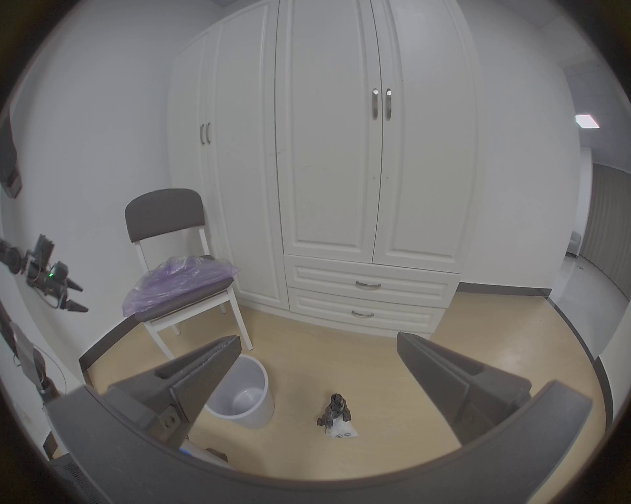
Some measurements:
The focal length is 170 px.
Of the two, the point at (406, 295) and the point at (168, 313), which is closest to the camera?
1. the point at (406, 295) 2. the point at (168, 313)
2
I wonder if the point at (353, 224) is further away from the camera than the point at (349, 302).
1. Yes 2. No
2
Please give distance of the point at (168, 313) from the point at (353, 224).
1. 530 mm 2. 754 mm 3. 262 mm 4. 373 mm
2
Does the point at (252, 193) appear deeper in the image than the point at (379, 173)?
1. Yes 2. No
1
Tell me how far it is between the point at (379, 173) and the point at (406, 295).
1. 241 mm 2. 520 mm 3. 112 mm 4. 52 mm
2
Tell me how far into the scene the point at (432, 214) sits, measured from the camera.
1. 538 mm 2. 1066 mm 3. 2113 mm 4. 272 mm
1
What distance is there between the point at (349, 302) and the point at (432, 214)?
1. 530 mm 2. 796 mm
1
